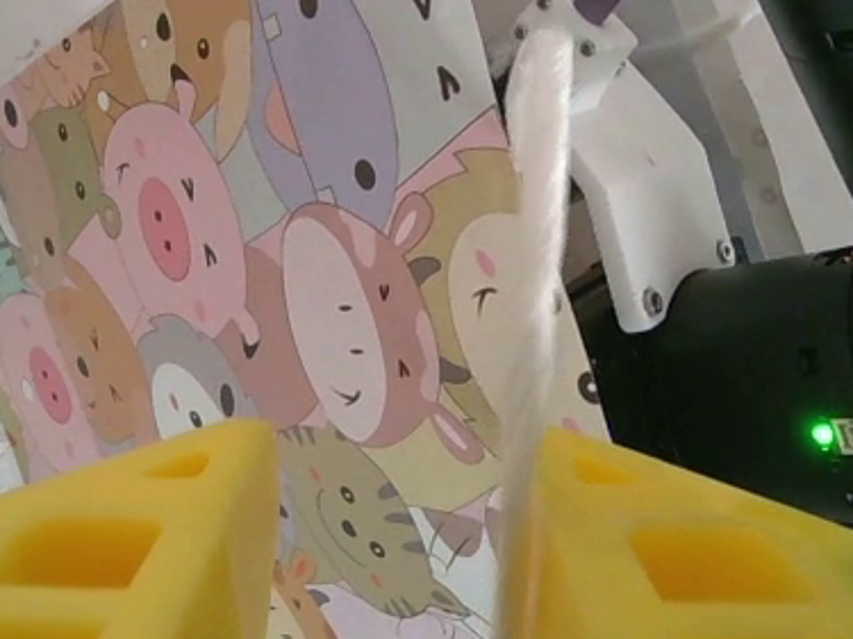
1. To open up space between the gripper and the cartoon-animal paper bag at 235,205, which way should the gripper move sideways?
right
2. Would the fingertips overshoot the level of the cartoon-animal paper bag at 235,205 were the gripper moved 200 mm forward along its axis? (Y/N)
Y
